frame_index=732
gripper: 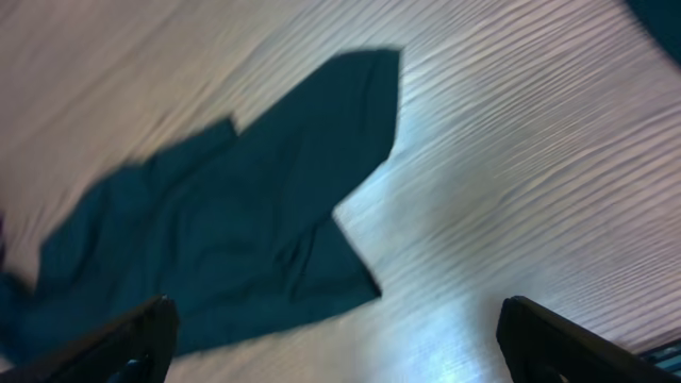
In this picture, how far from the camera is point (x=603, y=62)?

32.8 centimeters

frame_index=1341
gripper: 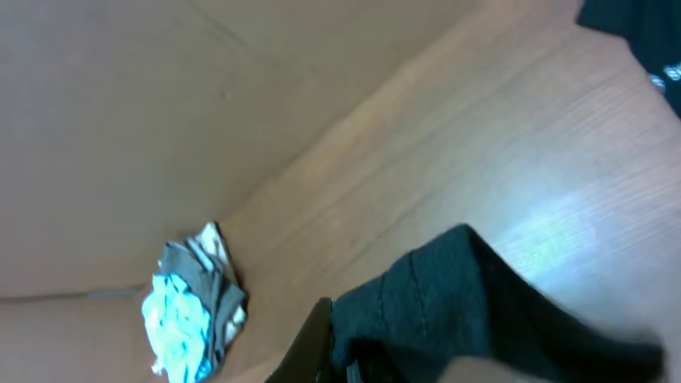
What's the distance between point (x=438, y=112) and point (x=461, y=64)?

9.3 centimeters

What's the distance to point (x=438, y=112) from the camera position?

60.7 centimeters

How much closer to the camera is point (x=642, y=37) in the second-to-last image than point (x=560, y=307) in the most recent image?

11.2 centimeters

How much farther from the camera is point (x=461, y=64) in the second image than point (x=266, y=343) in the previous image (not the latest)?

18.1 centimeters

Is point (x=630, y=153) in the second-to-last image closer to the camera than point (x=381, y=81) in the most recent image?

yes

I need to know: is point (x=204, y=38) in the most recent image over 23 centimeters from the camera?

yes

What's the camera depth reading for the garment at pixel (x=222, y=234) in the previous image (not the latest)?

42.3 centimeters

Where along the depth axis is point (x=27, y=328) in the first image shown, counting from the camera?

48.5 centimeters

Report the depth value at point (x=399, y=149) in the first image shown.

37.3 centimeters

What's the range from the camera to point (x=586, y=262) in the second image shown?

42.9 centimeters

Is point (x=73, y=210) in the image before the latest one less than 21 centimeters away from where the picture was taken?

no

